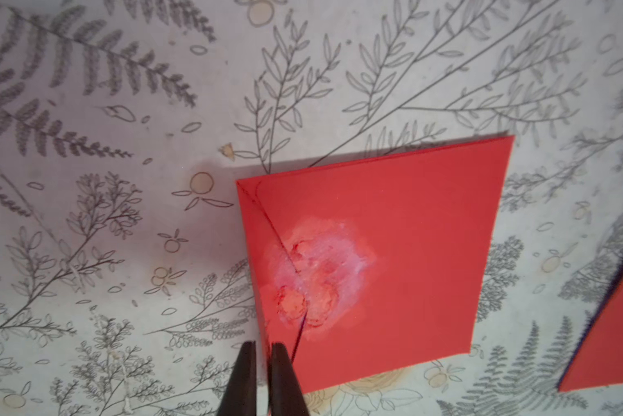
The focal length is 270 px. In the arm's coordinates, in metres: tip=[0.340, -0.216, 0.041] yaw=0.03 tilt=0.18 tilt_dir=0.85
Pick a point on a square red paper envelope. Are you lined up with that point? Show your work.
Square red paper envelope: at (369, 235)
Going straight down, the gripper lands at: (264, 302)
Offset right in the image ~ 0.043 m
Offset up in the image ~ 0.027 m
Image right, in the arm's axes = (cos(yaw), sin(yaw)) = (cos(0.03), sin(0.03)) = (1.000, 0.030)
Image up, in the arm's axes = (-sin(yaw), cos(yaw)) = (-0.030, 1.000)
Move = offset right * image right + offset up * image up = 0.043 * (1.000, 0.030) + 0.027 * (-0.030, 1.000) = (0.042, 0.028) m
Target = tip + move = (0.340, -0.216) + (0.042, 0.028) = (0.382, -0.188) m
Distance to move = sqrt(0.042**2 + 0.028**2) = 0.050 m
Lined up (within 0.02 m)? 0.050 >= 0.02, so no
